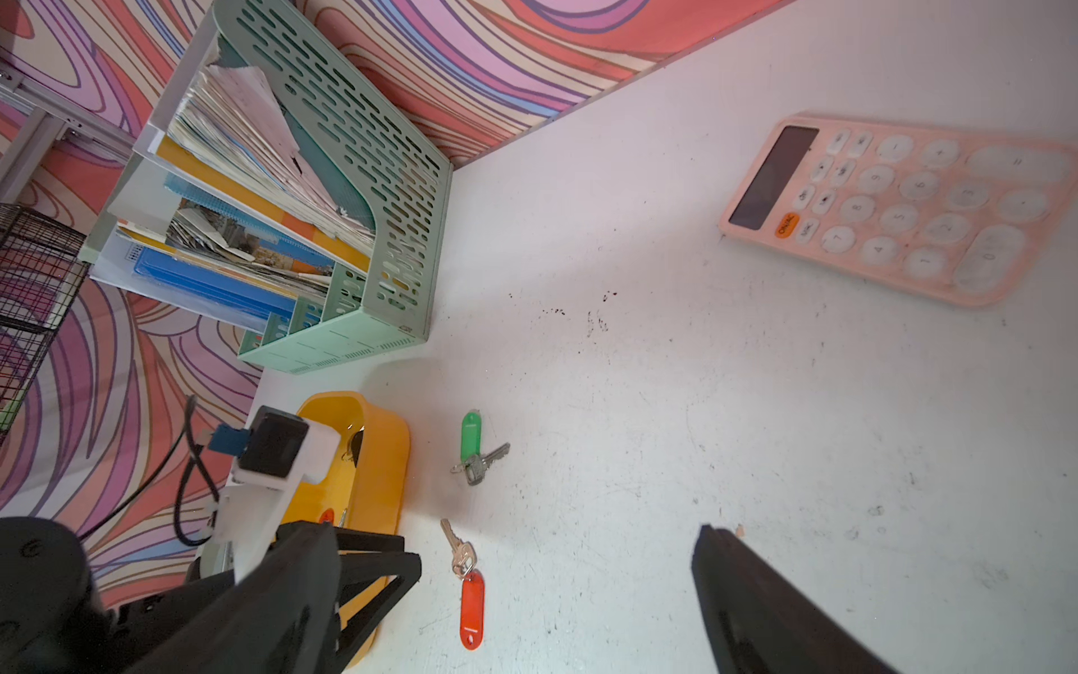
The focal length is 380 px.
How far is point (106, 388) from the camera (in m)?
0.606
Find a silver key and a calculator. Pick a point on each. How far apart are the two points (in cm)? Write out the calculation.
Silver key: pixel (462, 549), depth ≈ 33.2 cm
Calculator: pixel (930, 212), depth ≈ 20.6 cm
Offset in the image plane ≈ 36.4 cm
Depth offset = 33.2 − 20.6 = 12.6 cm
Total distance = √(offset in the image plane² + depth offset²) = √(36.4² + 12.6²) = 38.5 cm
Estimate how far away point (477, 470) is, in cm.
34.6
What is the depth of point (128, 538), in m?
0.611
